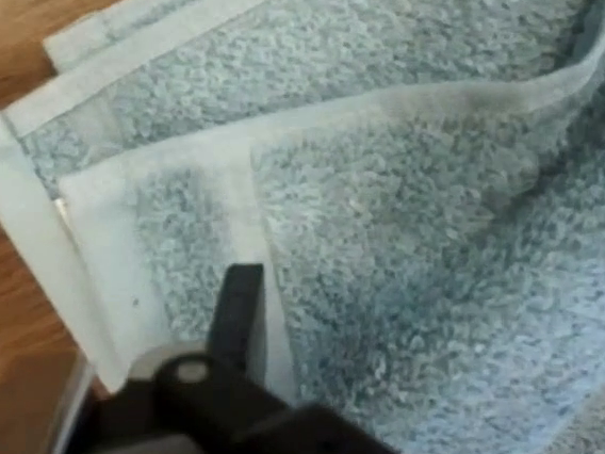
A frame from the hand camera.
So how far away from us is pixel (357,223) in this picture? Reply in plain English. The distance from the camera to pixel (357,223) comes out to 19.4 cm.
At which pixel can you see the cloth, and how far away, in cm? If it isn't there, say "n/a". (434,183), 19.0 cm
Estimate depth: pixel (478,272). Reply in plain English. The distance from the camera to pixel (478,272) is 18.7 cm.
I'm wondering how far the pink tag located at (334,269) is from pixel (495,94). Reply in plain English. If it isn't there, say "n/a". n/a
